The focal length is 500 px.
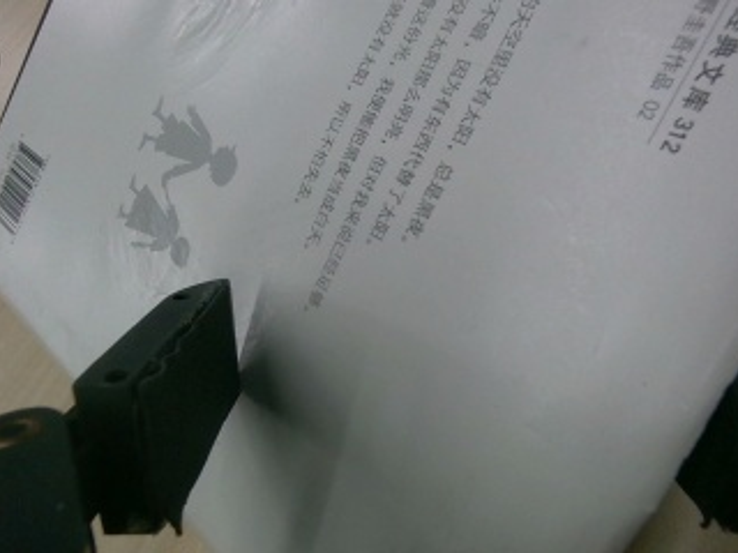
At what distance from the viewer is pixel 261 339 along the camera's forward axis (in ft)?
0.30

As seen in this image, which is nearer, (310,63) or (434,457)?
(434,457)

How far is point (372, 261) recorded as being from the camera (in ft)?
0.27

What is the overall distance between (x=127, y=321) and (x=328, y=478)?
6.2 centimetres

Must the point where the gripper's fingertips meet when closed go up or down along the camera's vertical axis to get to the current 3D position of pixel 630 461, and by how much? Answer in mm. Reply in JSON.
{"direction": "down", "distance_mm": 17}

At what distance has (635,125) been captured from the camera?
0.08 m

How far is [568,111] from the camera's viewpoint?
0.08 meters

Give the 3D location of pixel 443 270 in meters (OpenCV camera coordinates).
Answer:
(0.011, -0.001, 0.076)

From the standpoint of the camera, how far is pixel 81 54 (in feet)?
0.46

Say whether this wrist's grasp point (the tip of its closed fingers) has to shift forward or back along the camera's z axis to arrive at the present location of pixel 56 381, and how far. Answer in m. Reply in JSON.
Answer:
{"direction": "forward", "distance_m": 0.072}

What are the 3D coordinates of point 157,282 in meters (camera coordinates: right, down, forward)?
(-0.046, 0.001, 0.109)

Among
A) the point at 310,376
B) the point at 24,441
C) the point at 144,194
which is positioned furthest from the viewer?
the point at 144,194

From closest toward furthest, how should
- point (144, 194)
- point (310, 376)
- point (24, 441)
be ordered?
point (24, 441)
point (310, 376)
point (144, 194)

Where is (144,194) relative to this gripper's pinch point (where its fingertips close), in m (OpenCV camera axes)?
(-0.062, -0.026, 0.000)

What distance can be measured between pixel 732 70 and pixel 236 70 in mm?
86

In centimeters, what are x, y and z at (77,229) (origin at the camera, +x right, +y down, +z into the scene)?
(-7.8, -1.3, 13.4)

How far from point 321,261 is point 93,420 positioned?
4.1 cm

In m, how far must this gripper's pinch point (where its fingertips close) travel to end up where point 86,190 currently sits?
0.09

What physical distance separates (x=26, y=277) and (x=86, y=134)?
0.178ft

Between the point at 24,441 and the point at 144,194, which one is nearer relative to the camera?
the point at 24,441

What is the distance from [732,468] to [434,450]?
1.53 inches

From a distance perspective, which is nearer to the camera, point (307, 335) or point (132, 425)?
point (132, 425)

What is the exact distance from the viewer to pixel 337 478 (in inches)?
3.34

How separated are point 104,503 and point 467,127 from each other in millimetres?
81

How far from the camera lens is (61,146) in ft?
0.47

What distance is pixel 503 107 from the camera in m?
0.09

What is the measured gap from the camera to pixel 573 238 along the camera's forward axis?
77 mm
